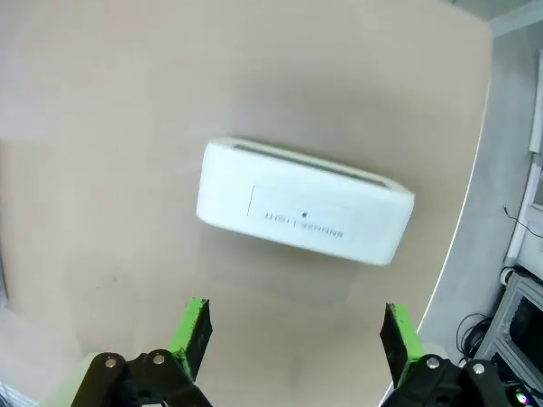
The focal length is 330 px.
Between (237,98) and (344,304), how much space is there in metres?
0.200

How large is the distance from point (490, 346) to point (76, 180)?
4.961 ft

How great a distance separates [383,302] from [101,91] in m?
0.318

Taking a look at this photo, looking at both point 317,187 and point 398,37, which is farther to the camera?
point 398,37

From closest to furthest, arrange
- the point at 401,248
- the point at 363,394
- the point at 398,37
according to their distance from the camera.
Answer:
the point at 398,37
the point at 401,248
the point at 363,394

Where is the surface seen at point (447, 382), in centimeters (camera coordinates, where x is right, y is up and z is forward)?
(5.6, -5.7, 8.2)

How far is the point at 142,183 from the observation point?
26.7 centimetres

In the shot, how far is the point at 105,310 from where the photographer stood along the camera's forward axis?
299 mm

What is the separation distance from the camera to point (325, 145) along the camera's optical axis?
25.2cm

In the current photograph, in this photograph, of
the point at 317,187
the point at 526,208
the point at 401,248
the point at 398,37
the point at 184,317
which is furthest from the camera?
the point at 526,208

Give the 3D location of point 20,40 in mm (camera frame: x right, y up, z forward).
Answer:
(-268, 175, 242)

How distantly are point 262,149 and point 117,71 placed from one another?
0.149 m

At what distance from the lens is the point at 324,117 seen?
248 millimetres

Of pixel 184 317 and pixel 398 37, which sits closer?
pixel 184 317

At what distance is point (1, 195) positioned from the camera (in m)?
0.280

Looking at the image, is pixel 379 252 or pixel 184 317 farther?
pixel 379 252

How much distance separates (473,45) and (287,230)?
23.0 cm

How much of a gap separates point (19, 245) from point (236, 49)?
313 millimetres

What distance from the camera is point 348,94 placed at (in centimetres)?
24.3

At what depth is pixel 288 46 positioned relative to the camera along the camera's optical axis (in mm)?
237

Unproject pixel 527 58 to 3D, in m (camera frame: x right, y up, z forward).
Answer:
(0.988, 0.572, 0.899)

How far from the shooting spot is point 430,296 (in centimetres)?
27.7

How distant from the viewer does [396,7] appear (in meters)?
0.224
